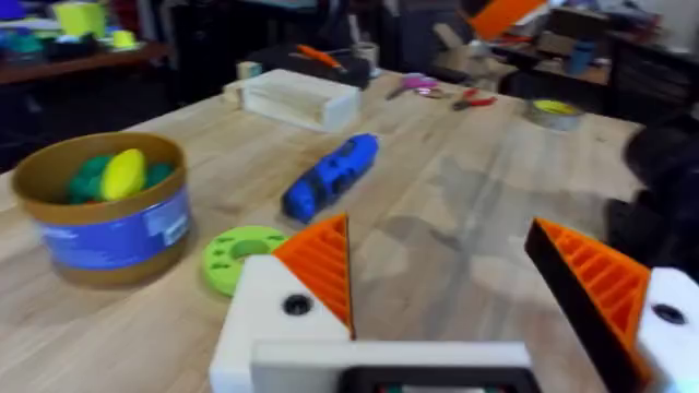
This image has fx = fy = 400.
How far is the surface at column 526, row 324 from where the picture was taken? 36.2 cm
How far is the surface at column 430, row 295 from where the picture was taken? 38.4 cm
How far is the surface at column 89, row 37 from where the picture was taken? 131.6 cm
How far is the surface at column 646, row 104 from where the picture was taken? 128.5 cm
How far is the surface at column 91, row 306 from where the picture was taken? 34.7 cm
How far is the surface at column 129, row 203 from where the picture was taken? 31.9 cm
